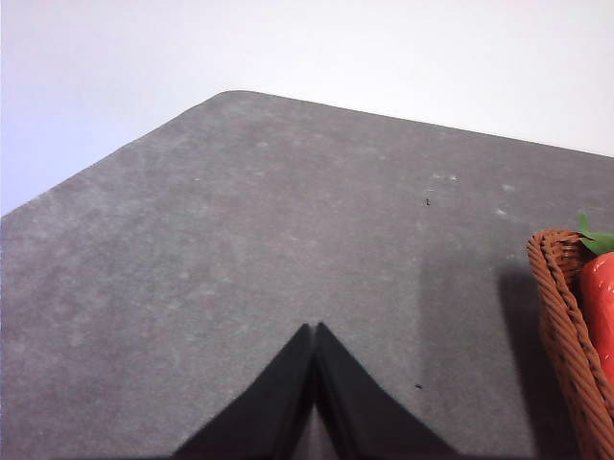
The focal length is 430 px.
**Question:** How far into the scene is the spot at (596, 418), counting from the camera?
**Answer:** 0.185 meters.

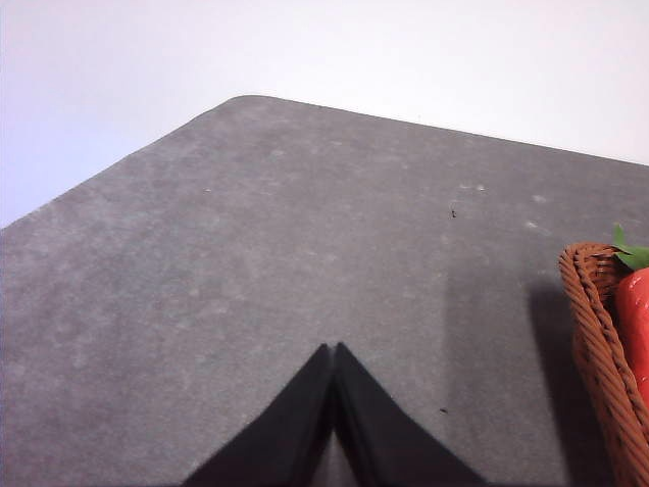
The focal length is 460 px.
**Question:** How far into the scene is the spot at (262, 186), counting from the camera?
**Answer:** 0.483 meters.

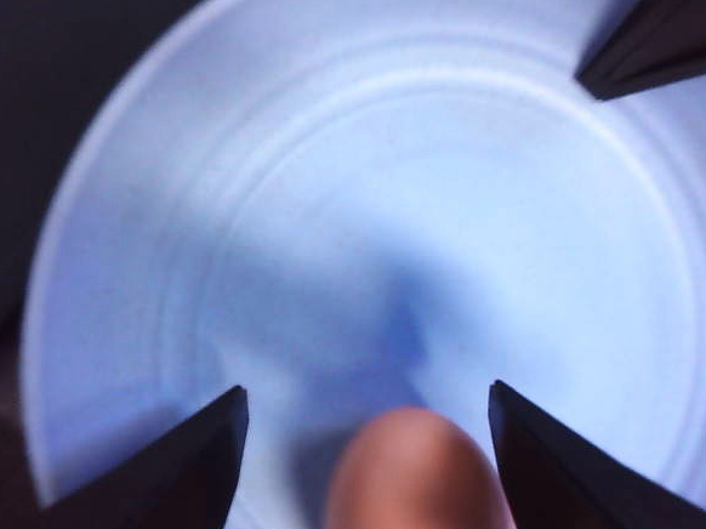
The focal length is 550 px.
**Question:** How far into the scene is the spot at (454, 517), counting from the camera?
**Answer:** 0.113 meters.

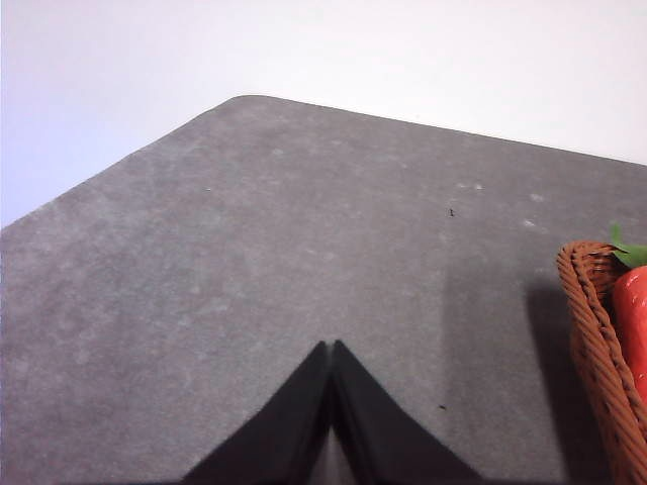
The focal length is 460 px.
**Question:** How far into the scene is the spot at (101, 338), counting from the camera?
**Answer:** 0.280 meters.

